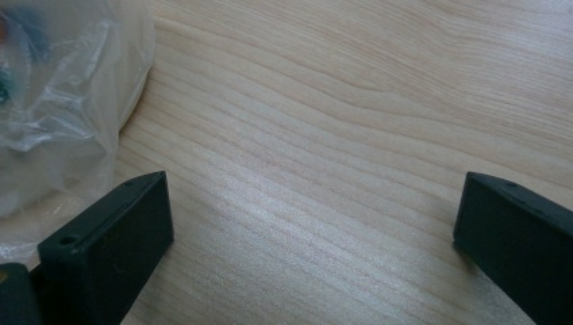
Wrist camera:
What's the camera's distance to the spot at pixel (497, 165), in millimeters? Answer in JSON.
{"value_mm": 120}
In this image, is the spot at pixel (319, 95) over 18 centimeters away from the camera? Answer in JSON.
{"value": false}
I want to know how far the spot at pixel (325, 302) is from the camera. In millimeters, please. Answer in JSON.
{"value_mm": 100}
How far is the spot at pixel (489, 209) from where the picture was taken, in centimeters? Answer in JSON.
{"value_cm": 7.8}
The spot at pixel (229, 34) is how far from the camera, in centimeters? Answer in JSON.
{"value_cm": 15.8}
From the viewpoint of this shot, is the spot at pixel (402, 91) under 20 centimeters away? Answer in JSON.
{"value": true}
